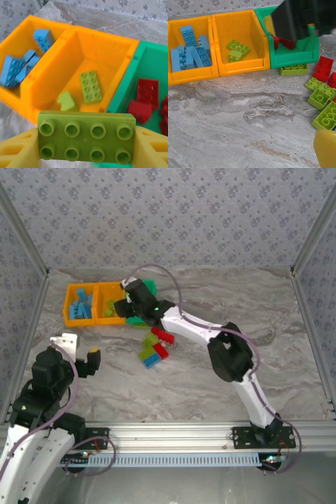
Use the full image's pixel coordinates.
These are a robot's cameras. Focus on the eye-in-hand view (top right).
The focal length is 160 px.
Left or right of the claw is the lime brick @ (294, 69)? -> right
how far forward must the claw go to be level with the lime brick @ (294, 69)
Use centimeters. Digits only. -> 28.9
